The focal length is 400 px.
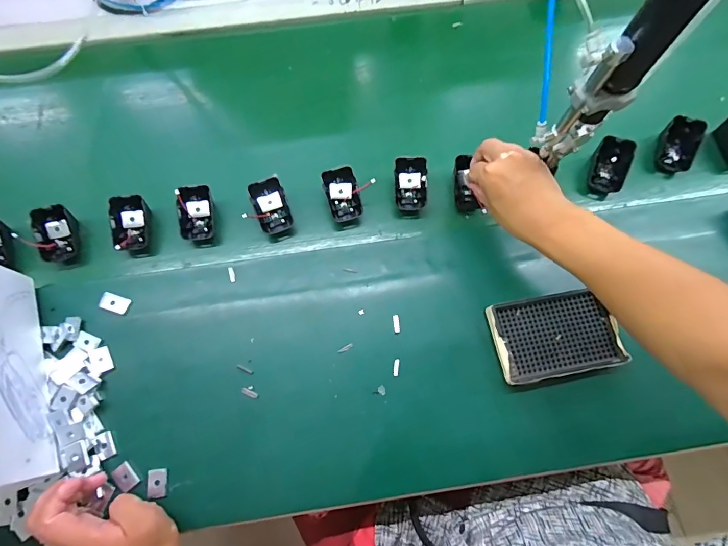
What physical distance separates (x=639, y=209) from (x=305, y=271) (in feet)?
1.504

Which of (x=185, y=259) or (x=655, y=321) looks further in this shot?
(x=185, y=259)

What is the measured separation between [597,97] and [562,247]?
5.57 inches

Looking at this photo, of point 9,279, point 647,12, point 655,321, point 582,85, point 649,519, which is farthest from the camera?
point 649,519

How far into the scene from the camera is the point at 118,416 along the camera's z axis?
1.467ft

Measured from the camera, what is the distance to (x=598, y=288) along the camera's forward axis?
41.9cm

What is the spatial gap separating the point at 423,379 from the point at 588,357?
0.191 m

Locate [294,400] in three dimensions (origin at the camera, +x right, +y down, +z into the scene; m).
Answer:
(-0.082, 0.149, 0.464)

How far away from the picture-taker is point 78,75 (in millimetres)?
602

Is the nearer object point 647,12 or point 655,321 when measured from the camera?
point 647,12

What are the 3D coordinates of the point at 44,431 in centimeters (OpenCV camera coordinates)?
(-33.9, 16.8, 40.8)

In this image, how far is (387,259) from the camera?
527 mm

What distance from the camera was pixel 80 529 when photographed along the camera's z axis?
35.3 cm

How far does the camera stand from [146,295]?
0.491 meters

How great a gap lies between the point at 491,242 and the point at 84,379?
525 millimetres

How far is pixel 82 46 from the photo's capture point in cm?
59.4

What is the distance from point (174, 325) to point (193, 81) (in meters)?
0.479

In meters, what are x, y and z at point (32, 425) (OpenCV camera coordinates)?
(-0.341, 0.158, 0.397)

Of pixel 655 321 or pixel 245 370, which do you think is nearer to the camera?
pixel 655 321

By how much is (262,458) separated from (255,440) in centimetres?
2.1

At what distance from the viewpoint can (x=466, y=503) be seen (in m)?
0.520

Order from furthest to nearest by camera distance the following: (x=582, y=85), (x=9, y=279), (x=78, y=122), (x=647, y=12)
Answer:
(x=78, y=122) > (x=9, y=279) > (x=582, y=85) > (x=647, y=12)

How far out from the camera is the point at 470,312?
0.507 m
